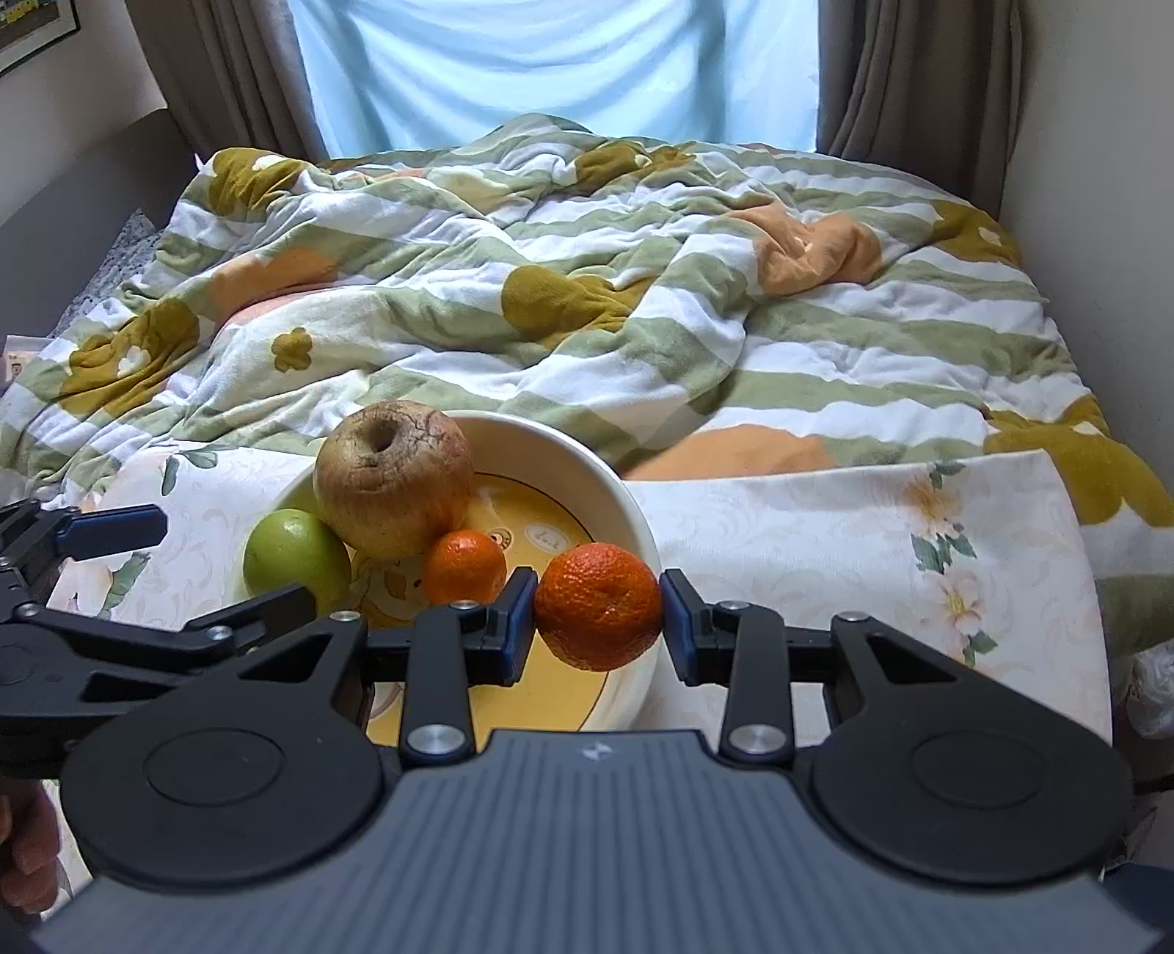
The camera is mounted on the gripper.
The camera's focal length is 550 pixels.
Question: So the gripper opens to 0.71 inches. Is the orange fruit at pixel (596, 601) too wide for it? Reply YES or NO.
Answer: YES

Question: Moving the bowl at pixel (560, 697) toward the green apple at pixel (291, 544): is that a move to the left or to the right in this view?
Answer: left

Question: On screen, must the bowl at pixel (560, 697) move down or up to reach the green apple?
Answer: up

